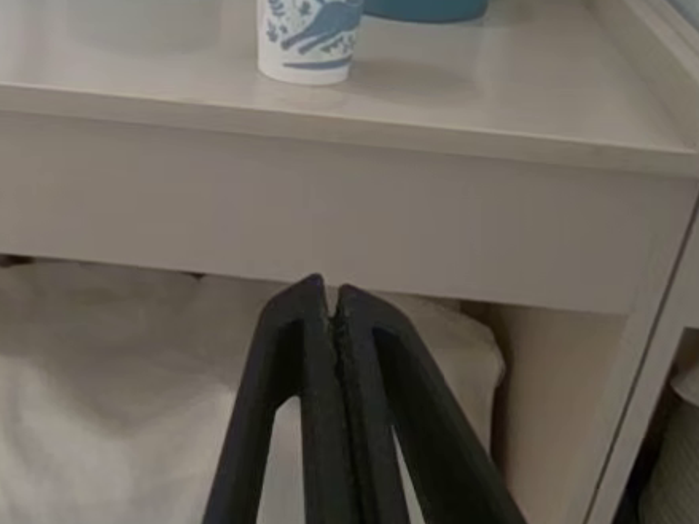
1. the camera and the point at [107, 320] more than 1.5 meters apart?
No
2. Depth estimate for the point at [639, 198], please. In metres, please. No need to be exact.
0.58 meters
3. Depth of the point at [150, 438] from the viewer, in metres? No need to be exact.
0.78 meters
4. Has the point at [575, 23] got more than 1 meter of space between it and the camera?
No
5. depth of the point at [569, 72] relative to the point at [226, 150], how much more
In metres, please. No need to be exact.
0.10 meters
